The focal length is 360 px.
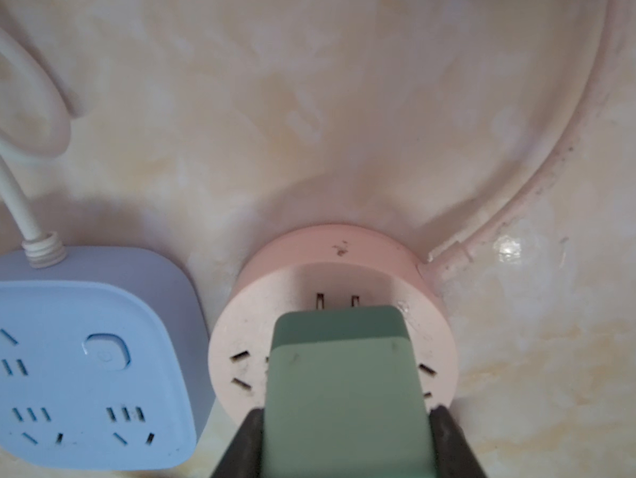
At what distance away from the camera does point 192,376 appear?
0.159m

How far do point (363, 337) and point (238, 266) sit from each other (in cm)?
8.0

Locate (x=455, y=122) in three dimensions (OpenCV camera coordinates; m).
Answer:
(0.051, -0.040, 0.127)

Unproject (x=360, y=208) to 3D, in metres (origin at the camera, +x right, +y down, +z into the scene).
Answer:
(0.018, -0.012, 0.145)

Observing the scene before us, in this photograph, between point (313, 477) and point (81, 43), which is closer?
point (313, 477)

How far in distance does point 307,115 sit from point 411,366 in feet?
0.288

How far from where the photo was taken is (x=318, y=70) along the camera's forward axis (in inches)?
4.91

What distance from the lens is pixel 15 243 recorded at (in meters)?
0.168

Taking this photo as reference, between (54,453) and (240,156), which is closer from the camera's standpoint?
(240,156)

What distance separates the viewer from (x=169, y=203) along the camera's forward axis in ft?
0.498

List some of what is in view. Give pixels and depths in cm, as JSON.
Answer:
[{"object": "round pink socket hub", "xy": [330, 259], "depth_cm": 12.4}, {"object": "green cube-shaped plug", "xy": [344, 404], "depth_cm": 8.6}]

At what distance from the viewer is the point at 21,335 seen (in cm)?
14.8

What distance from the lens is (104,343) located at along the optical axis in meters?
0.144

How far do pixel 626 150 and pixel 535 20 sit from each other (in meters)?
0.059

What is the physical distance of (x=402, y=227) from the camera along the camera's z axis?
0.481 ft

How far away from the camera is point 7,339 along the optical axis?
150mm

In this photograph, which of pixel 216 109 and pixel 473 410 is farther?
pixel 473 410

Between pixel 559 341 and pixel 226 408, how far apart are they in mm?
155
